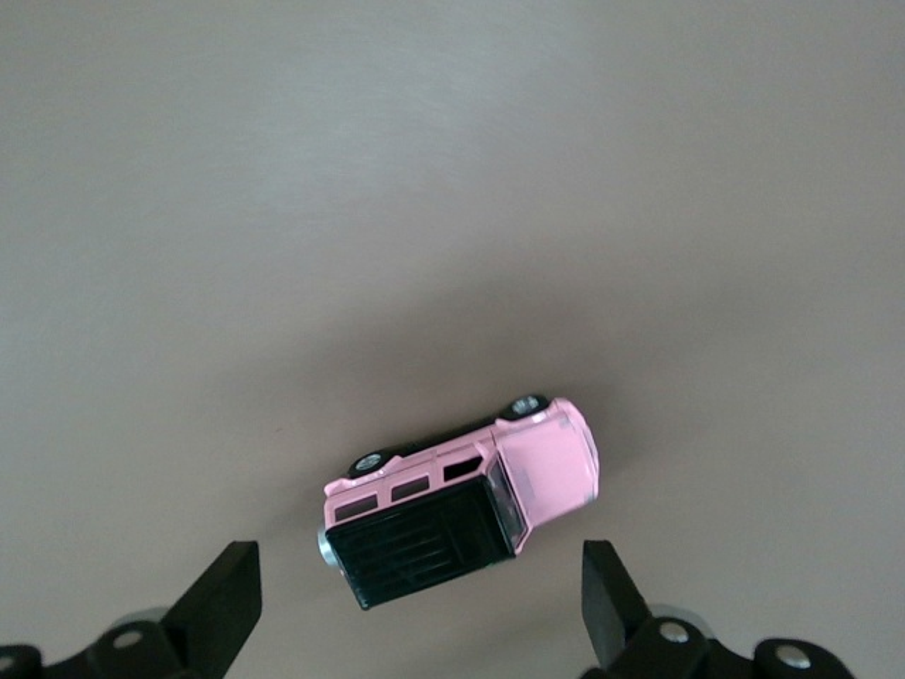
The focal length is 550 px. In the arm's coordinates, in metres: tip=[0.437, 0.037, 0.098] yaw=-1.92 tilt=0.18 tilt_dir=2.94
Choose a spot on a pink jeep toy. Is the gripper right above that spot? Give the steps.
Pink jeep toy: pixel (439, 508)
Going straight down, the gripper lands at: (429, 414)
Gap right in the image ≈ 0.005 m
Gap up in the image ≈ -0.019 m
Image right, in the arm's axes = (cos(yaw), sin(yaw)) = (cos(-1.92), sin(-1.92)) = (-0.342, -0.940)
Image up, in the arm's axes = (-sin(yaw), cos(yaw)) = (0.940, -0.342)
Move = gap right × image right + gap up × image up = 0.005 × (-0.342, -0.940) + (-0.019) × (0.940, -0.342) = (-0.020, 0.002) m
Goal = tip + move = (0.437, 0.037) + (-0.020, 0.002) = (0.417, 0.039) m
Length of the move = √((-0.020)² + 0.002²) = 0.02010 m
Lined up (within 0.02 m)? 0.02010 ≥ 0.02, so no
